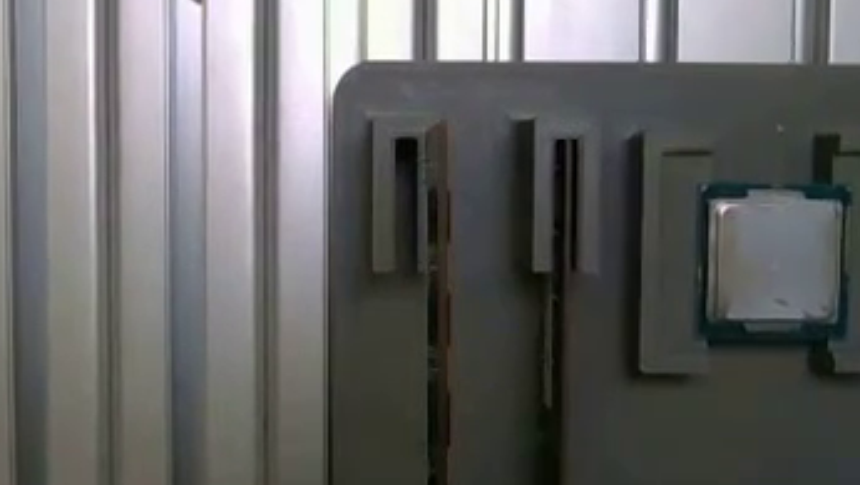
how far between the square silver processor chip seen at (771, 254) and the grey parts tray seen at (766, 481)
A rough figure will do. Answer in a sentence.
The square silver processor chip seen at (771, 254) and the grey parts tray seen at (766, 481) sit about 6 cm from each other.

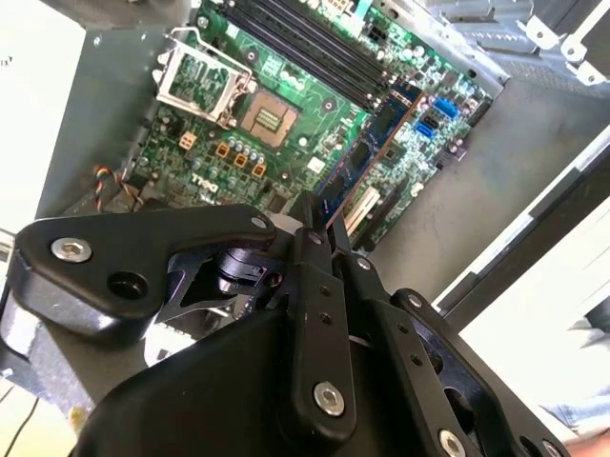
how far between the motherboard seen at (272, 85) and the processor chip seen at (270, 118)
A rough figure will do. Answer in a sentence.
The motherboard seen at (272, 85) and the processor chip seen at (270, 118) sit about 3 cm from each other.

